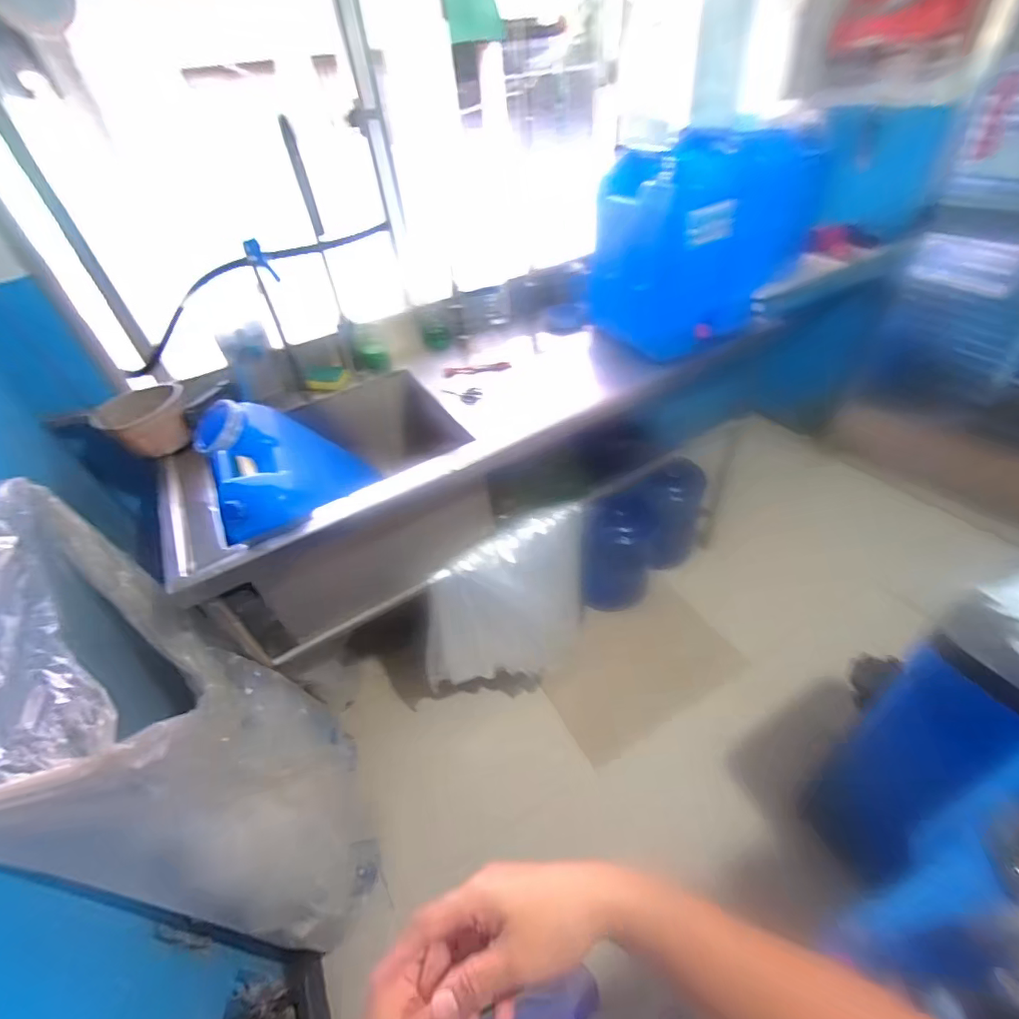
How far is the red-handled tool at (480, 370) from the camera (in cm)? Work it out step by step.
Opposite edges: (443, 373), (510, 364)
Physical size parallel to the image plane ≈ 18.0 cm
Apparent size = √((510 − 443)² + (373 − 364)²) = 68 px
Focal length ≈ 490 px
Distance from the camera = focal length × physical size / apparent size = 490 × 18.0 / 68 = 129.7 cm
